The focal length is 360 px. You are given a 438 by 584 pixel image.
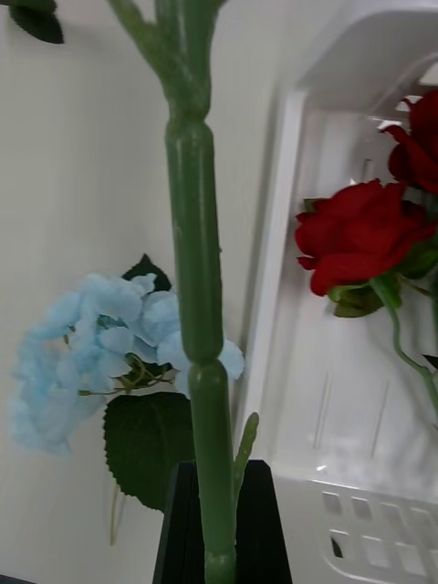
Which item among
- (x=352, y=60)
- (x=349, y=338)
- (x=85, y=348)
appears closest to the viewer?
(x=352, y=60)

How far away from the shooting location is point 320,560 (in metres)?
0.260

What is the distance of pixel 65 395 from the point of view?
0.246m

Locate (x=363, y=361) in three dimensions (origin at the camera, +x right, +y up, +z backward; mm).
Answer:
(127, -58, -305)

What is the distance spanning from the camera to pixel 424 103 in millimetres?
227

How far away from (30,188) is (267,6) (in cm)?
25.1

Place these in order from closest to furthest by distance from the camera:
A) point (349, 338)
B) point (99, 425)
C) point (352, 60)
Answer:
point (352, 60)
point (349, 338)
point (99, 425)

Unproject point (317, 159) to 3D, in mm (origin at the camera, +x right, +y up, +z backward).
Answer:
(82, 107, -285)

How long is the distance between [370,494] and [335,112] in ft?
1.070

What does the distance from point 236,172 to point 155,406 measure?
0.202 meters

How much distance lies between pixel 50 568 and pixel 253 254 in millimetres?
411

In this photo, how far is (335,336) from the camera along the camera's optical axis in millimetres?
305

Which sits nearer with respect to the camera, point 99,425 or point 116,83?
point 116,83

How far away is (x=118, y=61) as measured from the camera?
298 millimetres

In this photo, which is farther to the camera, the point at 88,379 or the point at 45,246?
the point at 45,246

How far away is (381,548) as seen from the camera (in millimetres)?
273

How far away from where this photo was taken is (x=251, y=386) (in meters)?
0.288

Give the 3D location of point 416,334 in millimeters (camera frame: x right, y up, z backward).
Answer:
(167, -34, -295)

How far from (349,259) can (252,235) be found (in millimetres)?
98

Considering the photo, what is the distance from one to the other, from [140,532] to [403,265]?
0.363 metres

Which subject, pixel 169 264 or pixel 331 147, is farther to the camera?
pixel 169 264

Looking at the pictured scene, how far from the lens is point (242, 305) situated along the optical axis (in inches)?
12.52

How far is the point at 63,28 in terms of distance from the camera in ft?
0.983
